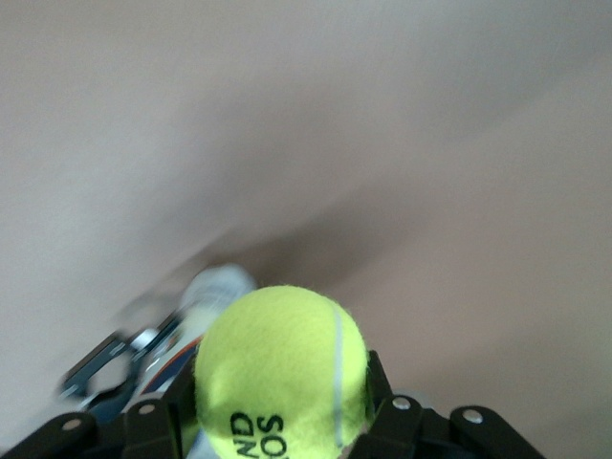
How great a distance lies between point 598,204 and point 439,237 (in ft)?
0.515

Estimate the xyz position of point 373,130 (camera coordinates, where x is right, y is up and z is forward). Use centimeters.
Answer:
(5.9, 9.1, 33.6)

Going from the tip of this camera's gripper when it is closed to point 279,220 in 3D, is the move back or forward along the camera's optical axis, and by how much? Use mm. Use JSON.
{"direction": "forward", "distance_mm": 216}

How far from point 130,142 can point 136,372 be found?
0.674 ft

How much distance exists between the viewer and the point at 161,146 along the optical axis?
13.61 inches

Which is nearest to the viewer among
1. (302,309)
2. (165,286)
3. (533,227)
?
(302,309)

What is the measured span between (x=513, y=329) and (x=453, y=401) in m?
0.137

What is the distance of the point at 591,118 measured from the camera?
1.073 feet

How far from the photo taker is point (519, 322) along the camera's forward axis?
1.433 feet

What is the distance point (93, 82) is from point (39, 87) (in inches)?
1.91

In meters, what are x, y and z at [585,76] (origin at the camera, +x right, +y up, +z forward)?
(0.236, 0.132, 0.311)

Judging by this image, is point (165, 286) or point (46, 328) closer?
point (165, 286)

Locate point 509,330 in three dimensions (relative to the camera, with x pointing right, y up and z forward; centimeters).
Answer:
(24.2, -12.0, 44.3)

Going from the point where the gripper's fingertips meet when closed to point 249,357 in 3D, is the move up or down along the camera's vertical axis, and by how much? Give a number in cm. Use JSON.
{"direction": "up", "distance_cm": 1.8}

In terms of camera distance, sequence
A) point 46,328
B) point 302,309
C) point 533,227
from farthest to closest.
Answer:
point 46,328
point 533,227
point 302,309

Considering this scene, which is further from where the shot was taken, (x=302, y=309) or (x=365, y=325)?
(x=365, y=325)

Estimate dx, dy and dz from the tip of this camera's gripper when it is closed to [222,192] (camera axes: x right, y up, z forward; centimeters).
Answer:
(-7.4, 9.8, 20.3)

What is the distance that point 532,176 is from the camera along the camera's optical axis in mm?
353

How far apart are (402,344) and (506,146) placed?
0.839 ft

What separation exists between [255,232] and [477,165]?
0.227 m

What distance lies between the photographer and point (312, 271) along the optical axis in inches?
16.01

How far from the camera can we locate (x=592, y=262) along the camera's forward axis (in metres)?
0.396

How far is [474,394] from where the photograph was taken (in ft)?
1.626

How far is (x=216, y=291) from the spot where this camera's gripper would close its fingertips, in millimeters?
206

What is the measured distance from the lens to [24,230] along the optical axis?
15.30 inches

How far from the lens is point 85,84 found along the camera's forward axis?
32.1cm

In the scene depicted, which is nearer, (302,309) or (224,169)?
(302,309)
